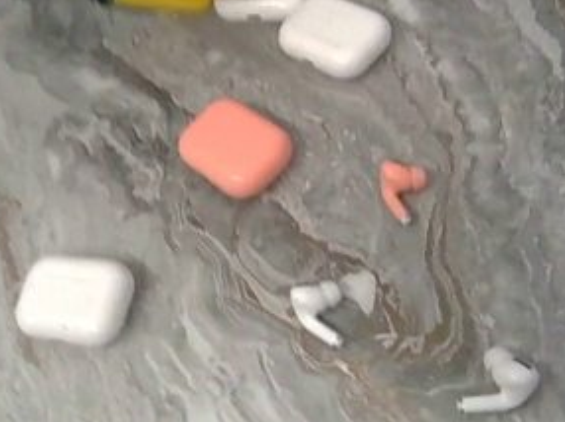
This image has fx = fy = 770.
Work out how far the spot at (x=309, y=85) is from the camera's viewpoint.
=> 432 millimeters
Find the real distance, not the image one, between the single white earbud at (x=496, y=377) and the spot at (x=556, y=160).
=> 113 millimeters
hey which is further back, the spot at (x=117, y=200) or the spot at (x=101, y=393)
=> the spot at (x=117, y=200)
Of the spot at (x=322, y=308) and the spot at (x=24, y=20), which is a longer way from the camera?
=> the spot at (x=24, y=20)
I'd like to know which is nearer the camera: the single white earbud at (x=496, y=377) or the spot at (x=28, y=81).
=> the single white earbud at (x=496, y=377)
